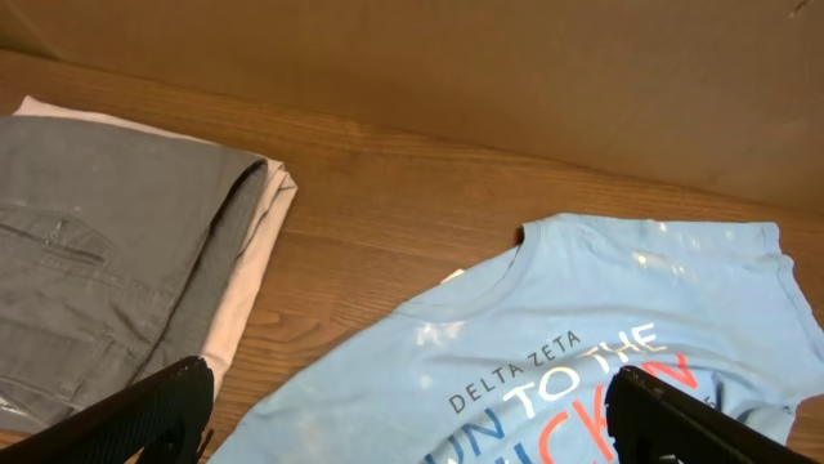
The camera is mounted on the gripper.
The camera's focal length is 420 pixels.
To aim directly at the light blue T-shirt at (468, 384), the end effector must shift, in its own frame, down.
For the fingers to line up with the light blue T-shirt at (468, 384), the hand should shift 5.1 centimeters right.
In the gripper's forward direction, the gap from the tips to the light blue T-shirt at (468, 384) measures 22.0 centimeters.
